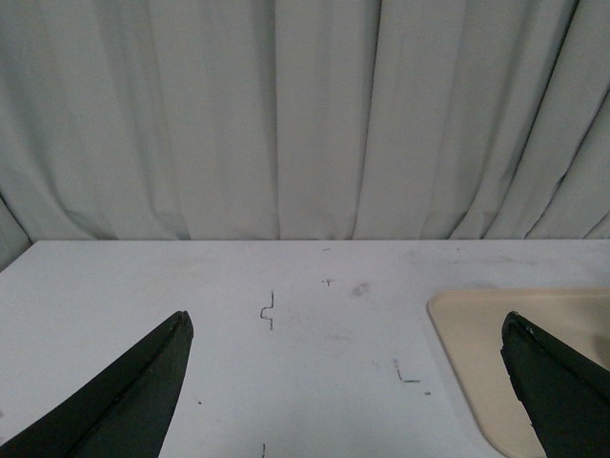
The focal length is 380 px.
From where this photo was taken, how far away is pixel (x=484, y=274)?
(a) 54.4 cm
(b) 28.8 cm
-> (a) 54.4 cm
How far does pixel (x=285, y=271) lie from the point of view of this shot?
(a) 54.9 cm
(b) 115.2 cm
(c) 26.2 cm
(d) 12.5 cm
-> (a) 54.9 cm
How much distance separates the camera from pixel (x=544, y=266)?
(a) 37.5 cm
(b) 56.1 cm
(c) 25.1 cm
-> (b) 56.1 cm
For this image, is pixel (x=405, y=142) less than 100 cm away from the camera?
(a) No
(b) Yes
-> (b) Yes
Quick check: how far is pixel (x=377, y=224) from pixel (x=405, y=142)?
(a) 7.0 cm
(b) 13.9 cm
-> (b) 13.9 cm
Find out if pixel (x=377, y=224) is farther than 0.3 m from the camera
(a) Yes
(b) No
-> (a) Yes
